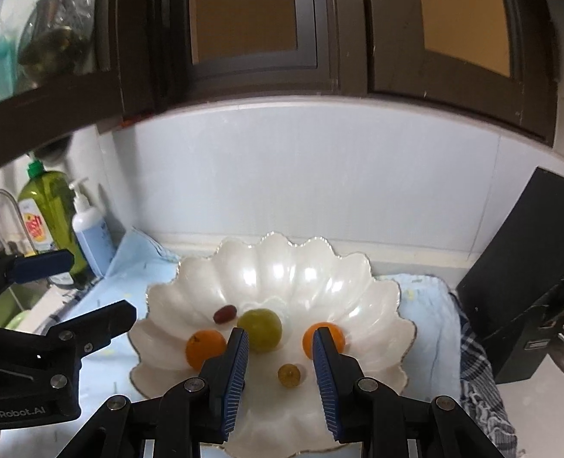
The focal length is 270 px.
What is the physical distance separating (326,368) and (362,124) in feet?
0.90

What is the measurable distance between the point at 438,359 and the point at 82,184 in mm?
600

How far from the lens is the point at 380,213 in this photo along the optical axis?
0.33m

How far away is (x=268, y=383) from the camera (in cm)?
22.9

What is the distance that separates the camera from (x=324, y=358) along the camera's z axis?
89 millimetres

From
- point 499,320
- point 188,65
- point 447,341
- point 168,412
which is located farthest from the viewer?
point 188,65

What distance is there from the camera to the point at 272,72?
0.39 metres

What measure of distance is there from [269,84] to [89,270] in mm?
454

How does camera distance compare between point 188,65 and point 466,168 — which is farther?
point 188,65

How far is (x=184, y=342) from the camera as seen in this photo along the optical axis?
263 millimetres

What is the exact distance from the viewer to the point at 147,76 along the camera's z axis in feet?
1.02

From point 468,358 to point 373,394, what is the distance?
0.881ft

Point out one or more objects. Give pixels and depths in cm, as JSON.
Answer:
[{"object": "small yellow-green grape", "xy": [289, 375], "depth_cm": 21.9}]

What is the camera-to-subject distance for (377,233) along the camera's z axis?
0.35 m

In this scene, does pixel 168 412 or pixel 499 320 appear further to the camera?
pixel 499 320

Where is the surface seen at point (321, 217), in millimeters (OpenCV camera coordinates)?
(53, -16, 351)

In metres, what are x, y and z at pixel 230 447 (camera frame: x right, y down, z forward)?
(-0.037, 0.149, 0.135)

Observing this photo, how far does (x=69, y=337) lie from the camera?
77mm
